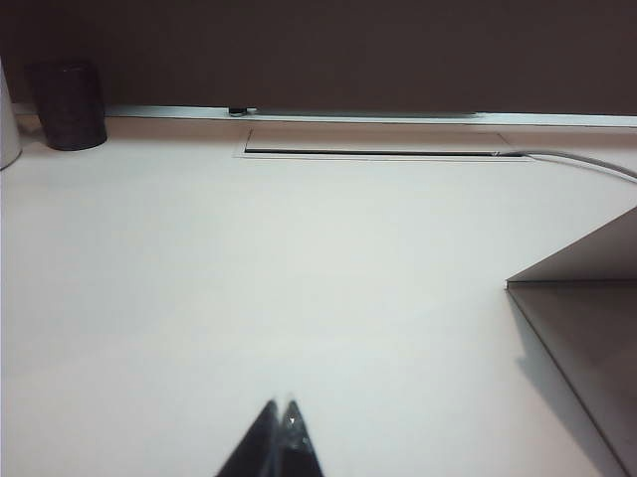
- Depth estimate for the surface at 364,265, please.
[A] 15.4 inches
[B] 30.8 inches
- A
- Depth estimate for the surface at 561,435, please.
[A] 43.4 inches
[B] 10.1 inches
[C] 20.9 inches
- B
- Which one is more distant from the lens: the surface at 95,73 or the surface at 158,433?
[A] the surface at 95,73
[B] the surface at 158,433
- A
